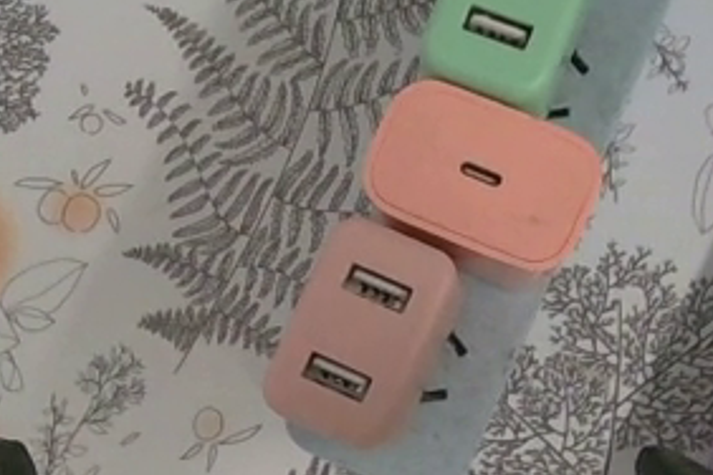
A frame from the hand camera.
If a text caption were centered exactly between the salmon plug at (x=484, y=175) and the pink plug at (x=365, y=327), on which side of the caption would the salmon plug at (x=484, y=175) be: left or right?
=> Right.
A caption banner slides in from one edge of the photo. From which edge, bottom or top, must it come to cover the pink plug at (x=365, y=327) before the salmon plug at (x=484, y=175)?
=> Bottom.
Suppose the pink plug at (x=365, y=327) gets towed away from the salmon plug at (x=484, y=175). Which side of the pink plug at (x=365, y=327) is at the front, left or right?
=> Left.
